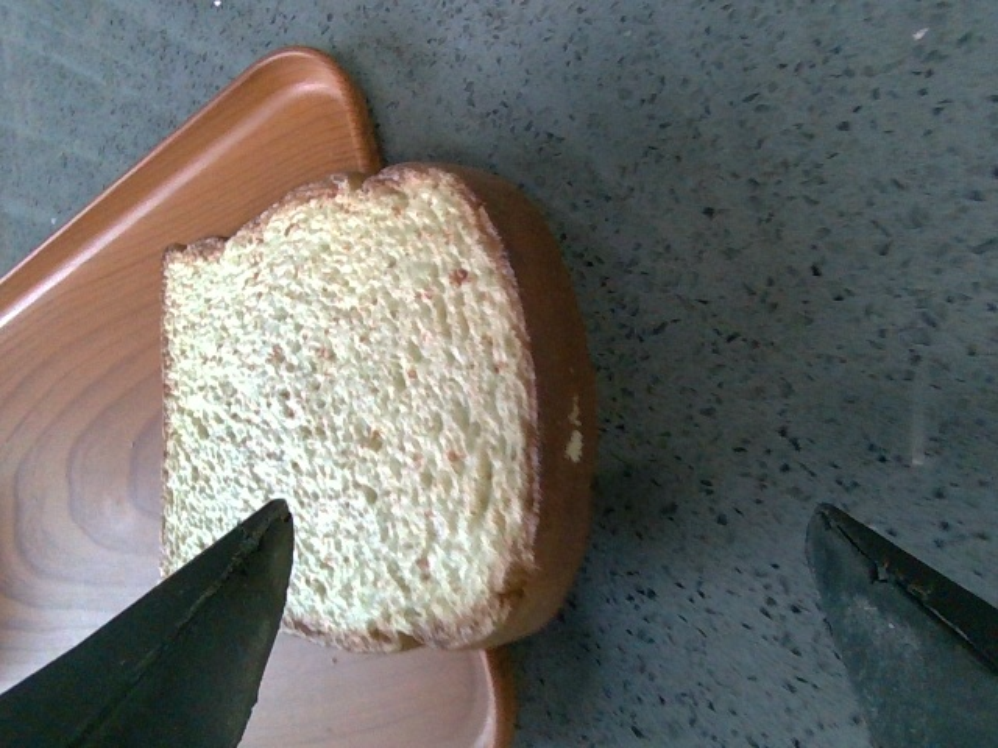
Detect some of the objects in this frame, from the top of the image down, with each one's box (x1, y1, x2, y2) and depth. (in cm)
- brown tray: [0, 48, 515, 746], 24.4 cm
- bread slice: [162, 164, 596, 651], 13.5 cm

